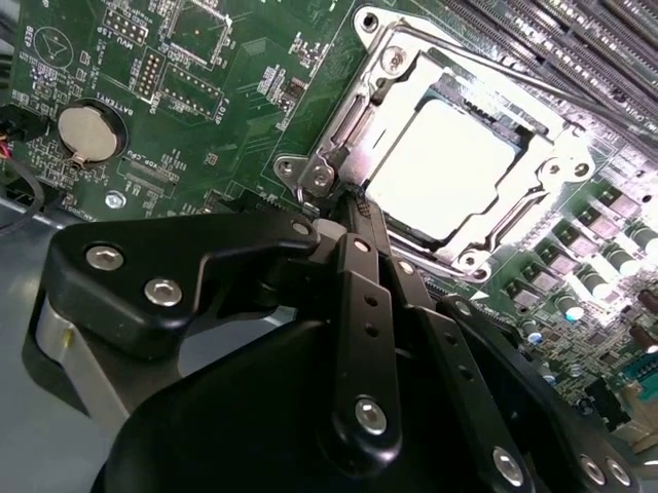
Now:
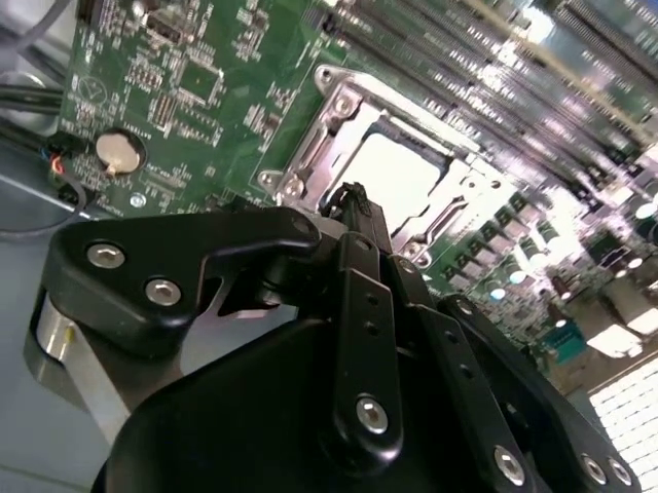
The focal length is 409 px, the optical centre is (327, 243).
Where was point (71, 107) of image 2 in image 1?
[25, 71]
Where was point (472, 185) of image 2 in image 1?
[554, 170]
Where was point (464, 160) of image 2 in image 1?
[546, 137]
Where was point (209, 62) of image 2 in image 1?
[212, 5]
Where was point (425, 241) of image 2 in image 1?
[487, 247]
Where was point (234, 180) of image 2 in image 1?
[243, 170]
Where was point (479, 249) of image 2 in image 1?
[555, 255]
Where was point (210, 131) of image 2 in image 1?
[212, 104]
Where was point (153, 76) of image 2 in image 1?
[136, 26]
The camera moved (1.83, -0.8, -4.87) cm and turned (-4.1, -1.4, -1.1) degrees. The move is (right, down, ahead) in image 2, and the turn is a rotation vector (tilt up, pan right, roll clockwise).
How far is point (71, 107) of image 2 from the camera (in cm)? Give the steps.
In image 1: (25, 71)
Lens distortion: small
Corrected for the turn = (25, 71) rotated by (4.1, 1.4, 1.1) degrees = (34, 33)
Shift in y = 33 - 107 = -74 px
Pixels from centre = 33 - 243 = -210 px
Depth = (focal length · move down - pixels from centre · move ahead) / shift = (409 · (-0.8) - (-210) · (-4.87)) / (-74) = (-327.2 - 1022.7) / (-74) = -1349.9 / (-74) = 18.2 cm
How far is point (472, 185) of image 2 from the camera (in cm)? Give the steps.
In image 1: (554, 170)
Lens distortion: small
Corrected for the turn = (554, 170) rotated by (4.1, 1.4, 1.1) degrees = (573, 143)
Shift in x = 573 - 472 = 101 px
Pixels from centre = 573 - 327 = 246 px
Depth = (focal length · move right - pixels from centre · move ahead) / shift = (409 · 1.83 - 246 · (-4.87)) / 101 = (748.47 - (-1198.02)) / 101 = 1946.49 / 101 = 19.3 cm
